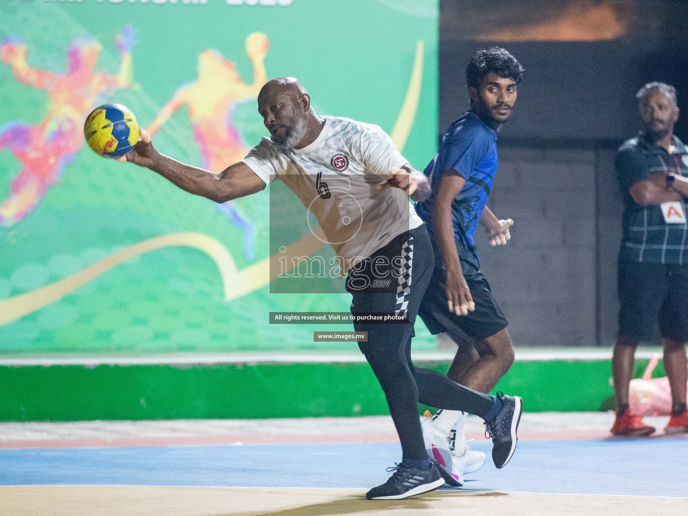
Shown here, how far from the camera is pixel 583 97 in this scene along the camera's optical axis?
748 inches

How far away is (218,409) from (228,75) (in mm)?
3983

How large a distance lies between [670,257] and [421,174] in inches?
184

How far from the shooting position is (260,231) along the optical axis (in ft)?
54.4

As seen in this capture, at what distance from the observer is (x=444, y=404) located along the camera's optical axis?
797 centimetres

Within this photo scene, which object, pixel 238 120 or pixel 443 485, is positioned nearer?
pixel 443 485

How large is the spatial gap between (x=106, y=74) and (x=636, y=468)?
8.57m

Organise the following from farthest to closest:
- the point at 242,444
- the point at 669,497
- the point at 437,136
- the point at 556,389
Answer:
1. the point at 437,136
2. the point at 556,389
3. the point at 242,444
4. the point at 669,497

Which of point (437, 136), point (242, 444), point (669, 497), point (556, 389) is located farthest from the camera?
point (437, 136)

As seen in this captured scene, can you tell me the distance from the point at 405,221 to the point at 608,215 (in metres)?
11.7

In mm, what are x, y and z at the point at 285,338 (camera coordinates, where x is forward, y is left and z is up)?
(16592, 521, -714)

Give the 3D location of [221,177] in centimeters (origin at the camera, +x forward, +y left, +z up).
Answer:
(764, 50, 33)

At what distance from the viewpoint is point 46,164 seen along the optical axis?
53.0ft

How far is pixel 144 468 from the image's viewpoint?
30.5ft

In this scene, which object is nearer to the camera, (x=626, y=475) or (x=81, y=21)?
(x=626, y=475)

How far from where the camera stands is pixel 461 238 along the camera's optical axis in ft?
27.2

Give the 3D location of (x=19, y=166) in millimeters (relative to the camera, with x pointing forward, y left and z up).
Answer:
(16102, 2779, 784)

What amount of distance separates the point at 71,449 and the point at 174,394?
9.98ft

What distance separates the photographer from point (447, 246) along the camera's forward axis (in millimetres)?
7841

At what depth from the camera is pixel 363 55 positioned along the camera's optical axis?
1711cm

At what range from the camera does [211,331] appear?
1636cm

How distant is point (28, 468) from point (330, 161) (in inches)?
104

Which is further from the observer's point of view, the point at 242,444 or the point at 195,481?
the point at 242,444
